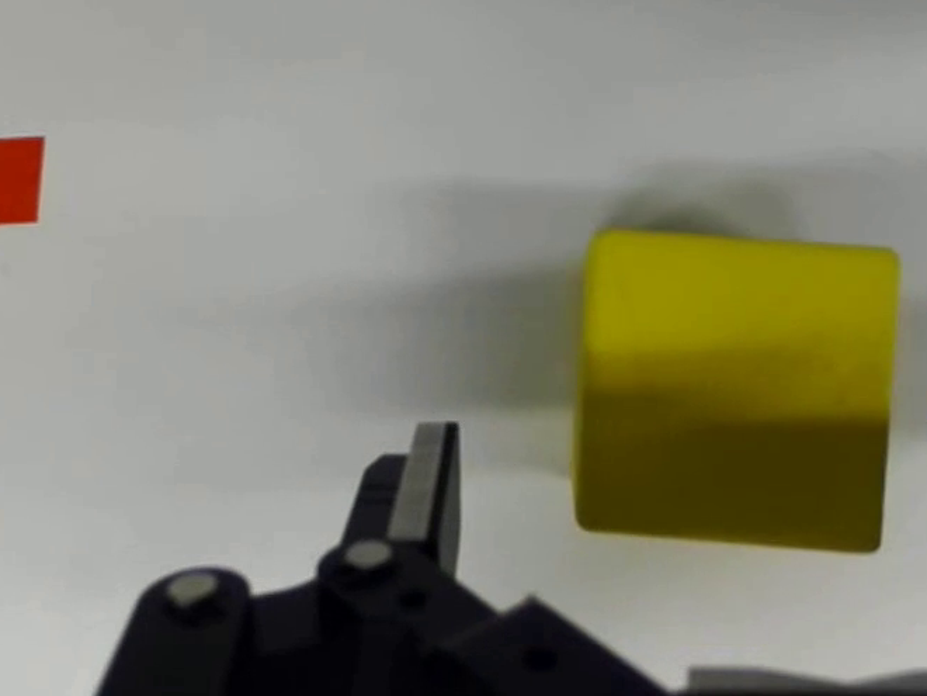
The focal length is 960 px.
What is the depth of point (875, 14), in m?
0.20
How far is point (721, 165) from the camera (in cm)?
20.4
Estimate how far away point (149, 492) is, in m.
0.21
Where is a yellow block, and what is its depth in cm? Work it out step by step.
Position in the image: (733, 401)
Endpoints: (579, 379), (889, 402)
Apparent size = √((889 - 579)² + (402 - 379)²) = 311 px
Actual size ≈ 5.0 cm
Depth = focal length · actual size / apparent size = 960 · 5.0 / 311 = 15.4 cm
